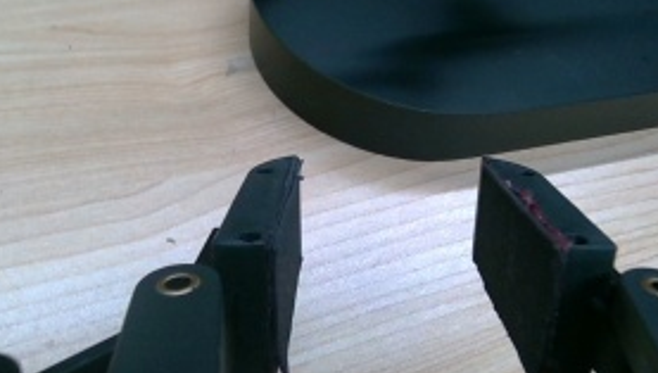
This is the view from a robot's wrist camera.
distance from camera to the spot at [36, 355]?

0.154 m.

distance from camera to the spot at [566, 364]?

0.076 m.

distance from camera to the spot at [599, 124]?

0.224 m.

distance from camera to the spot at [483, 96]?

0.237 m.

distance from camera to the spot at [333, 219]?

0.193 m.

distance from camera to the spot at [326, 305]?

0.174 m.

